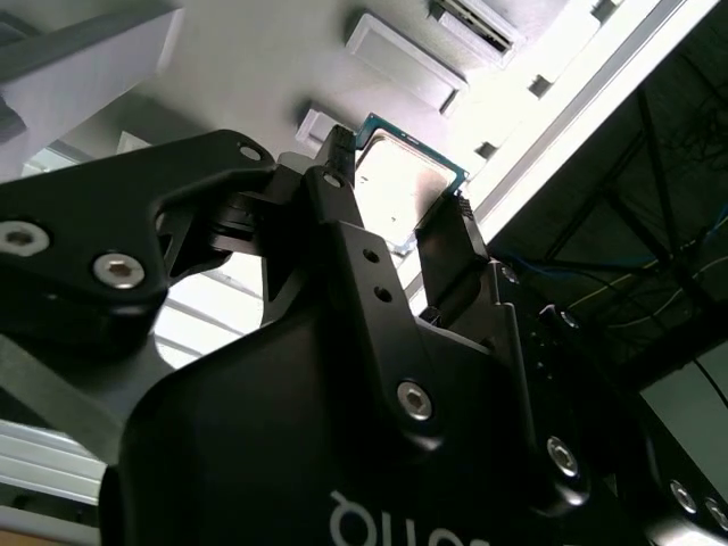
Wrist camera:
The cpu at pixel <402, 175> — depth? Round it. Around 6 inches
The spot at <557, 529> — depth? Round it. Around 3 inches
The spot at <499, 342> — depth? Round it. Around 4 inches
